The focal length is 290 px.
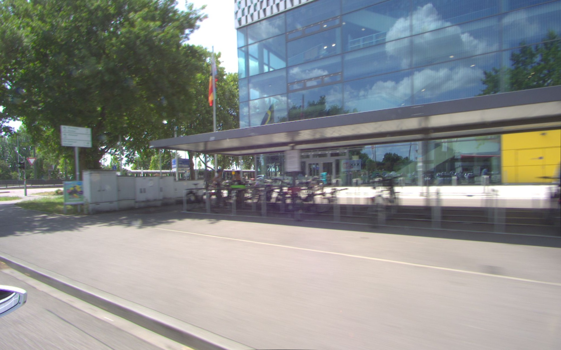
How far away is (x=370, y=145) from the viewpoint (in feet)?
37.0

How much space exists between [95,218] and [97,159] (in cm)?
2749

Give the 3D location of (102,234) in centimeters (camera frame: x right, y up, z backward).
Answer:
(-444, -130, -713)

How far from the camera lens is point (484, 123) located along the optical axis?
7.29 meters

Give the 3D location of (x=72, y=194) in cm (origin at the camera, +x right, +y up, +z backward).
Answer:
(-814, -55, -1121)

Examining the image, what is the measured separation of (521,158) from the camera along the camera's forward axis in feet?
59.4

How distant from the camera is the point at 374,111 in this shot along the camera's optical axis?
640 cm

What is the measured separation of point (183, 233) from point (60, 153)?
3232 cm

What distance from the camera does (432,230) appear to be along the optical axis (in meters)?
6.63

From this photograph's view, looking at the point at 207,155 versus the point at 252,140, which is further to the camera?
the point at 207,155

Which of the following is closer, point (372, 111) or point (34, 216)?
point (372, 111)

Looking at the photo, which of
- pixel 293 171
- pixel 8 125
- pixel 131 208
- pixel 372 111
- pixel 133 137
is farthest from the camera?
pixel 133 137

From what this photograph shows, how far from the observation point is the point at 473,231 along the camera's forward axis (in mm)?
6421

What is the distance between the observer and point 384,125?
7.14 m

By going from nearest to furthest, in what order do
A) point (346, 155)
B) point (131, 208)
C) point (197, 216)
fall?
point (197, 216)
point (131, 208)
point (346, 155)

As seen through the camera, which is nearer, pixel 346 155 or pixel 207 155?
pixel 207 155

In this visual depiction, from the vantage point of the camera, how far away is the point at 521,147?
1809 centimetres

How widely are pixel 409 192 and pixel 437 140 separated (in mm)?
6788

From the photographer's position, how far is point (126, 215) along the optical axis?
10.3 metres

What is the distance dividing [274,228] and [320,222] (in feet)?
4.82

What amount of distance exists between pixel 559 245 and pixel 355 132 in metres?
4.83

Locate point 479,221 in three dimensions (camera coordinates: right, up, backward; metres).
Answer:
(5.19, -1.03, -7.51)

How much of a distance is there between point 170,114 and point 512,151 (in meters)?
20.6
